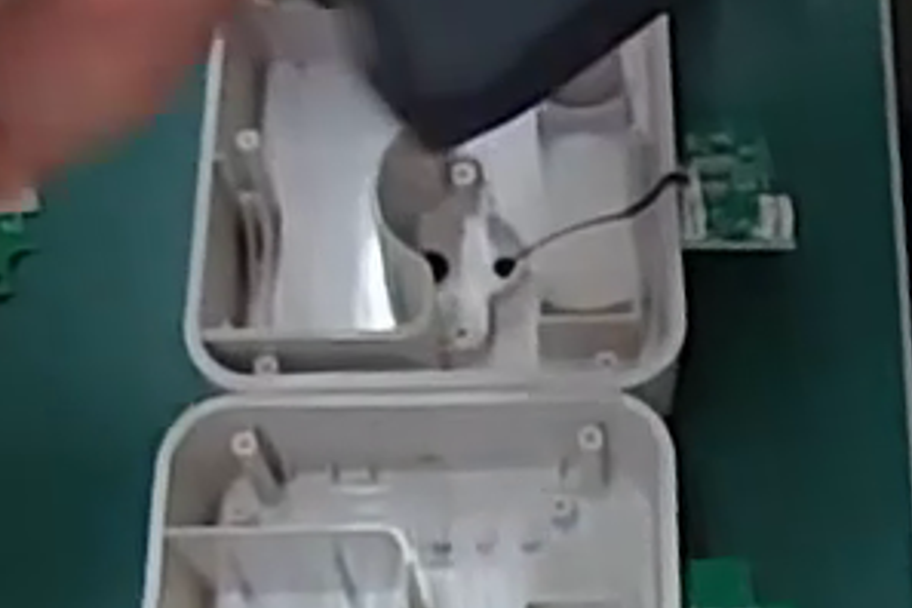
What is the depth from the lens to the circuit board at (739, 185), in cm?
38.5
